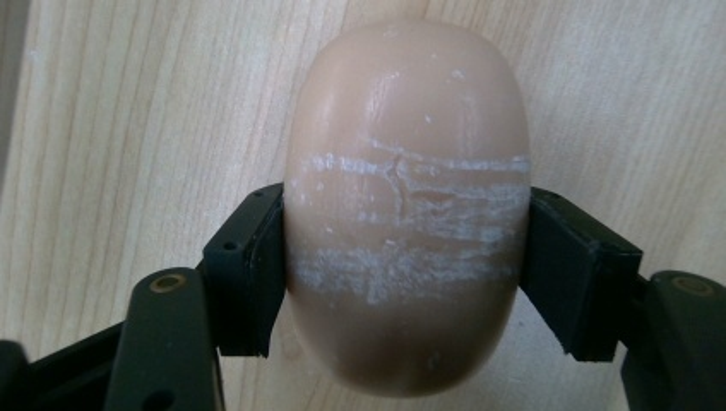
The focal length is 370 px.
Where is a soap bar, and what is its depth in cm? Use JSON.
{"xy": [408, 206], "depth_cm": 6.8}
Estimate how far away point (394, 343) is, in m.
0.07
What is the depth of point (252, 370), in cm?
11.4
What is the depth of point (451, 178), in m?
0.07
